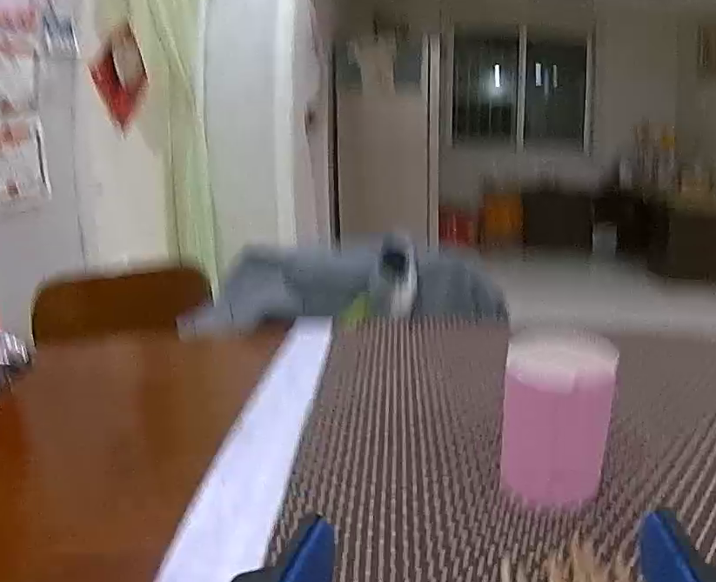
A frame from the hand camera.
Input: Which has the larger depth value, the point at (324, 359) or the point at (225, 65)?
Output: point at (225, 65)
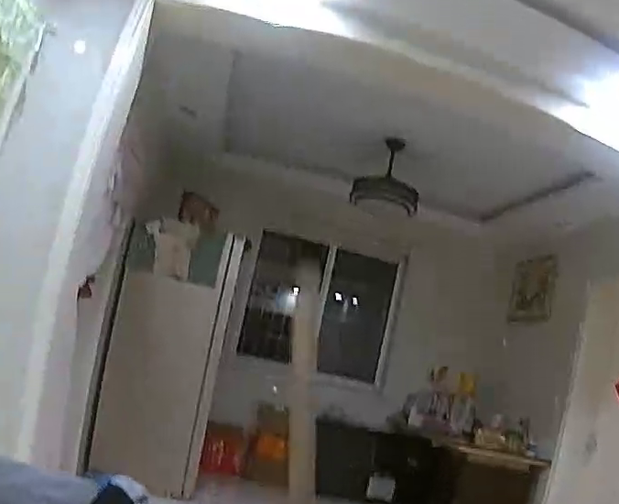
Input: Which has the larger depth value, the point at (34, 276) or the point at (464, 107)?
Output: point at (464, 107)
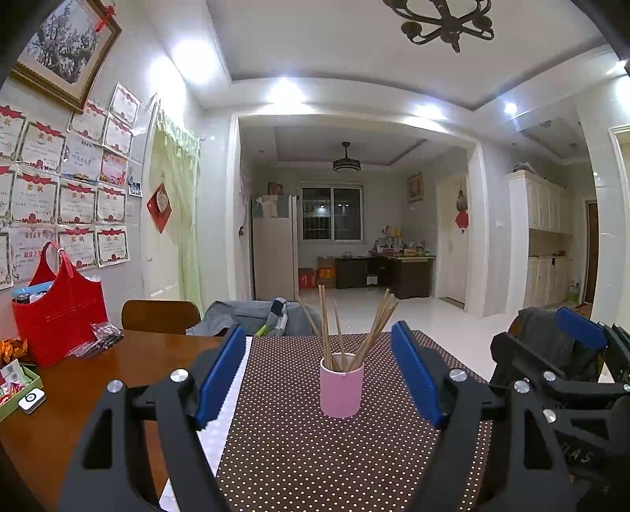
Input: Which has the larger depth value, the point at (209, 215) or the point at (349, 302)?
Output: point at (349, 302)
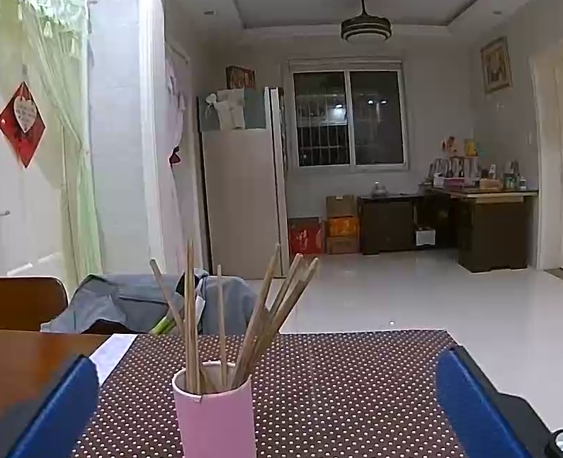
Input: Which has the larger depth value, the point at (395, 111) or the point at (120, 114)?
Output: point at (395, 111)
